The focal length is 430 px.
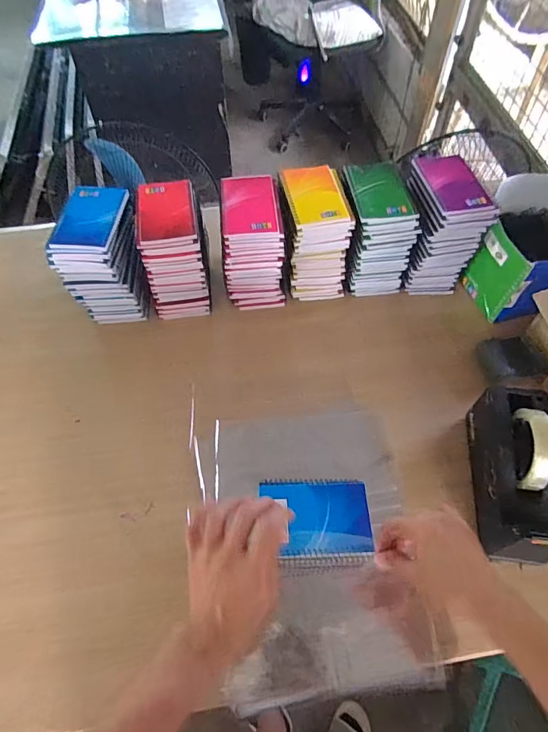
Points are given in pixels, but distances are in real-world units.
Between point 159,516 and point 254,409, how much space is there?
7.93 inches

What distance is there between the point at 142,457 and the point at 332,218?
44.9 cm

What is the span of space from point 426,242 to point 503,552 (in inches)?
17.98

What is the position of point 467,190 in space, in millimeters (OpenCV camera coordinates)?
(298, -270, 668)

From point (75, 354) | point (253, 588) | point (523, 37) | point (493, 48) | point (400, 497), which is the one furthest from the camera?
point (493, 48)

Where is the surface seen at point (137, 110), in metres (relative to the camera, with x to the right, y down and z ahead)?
(-0.625, -1.164, 1.979)

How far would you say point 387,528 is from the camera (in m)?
0.44

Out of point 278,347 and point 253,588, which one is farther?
point 278,347

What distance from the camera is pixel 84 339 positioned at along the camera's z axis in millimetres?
746

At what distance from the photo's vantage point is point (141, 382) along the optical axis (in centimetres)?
69.8

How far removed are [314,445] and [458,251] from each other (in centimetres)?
40.8

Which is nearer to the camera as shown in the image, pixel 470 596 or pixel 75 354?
pixel 470 596

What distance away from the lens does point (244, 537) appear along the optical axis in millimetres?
373

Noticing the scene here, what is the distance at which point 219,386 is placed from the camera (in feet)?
2.25

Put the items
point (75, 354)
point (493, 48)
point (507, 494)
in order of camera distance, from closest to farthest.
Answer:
point (507, 494) → point (75, 354) → point (493, 48)

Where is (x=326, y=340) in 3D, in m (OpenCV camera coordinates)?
(0.089, -0.043, 0.733)

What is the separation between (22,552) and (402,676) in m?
0.49

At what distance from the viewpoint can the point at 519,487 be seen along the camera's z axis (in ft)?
1.74

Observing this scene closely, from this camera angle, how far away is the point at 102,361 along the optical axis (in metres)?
0.72

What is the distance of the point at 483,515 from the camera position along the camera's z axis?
554 millimetres

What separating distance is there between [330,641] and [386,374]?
0.38m

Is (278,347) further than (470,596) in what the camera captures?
Yes

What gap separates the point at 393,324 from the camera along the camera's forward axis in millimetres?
748
